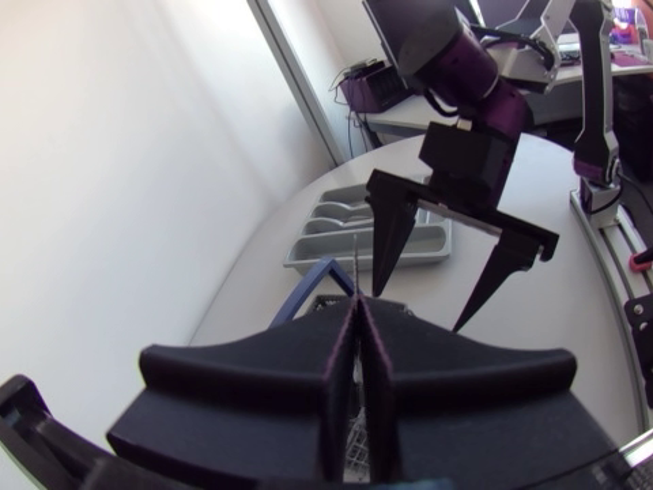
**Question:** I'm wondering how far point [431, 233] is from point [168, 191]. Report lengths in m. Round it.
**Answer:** 0.67 meters

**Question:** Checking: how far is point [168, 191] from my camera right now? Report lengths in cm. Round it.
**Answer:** 75 centimeters

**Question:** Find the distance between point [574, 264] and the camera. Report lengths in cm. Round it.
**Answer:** 39 centimeters

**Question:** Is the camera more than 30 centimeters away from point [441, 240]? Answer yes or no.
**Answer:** yes

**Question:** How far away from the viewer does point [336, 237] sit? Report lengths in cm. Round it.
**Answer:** 68 centimeters

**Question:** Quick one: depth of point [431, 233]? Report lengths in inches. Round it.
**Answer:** 23 inches

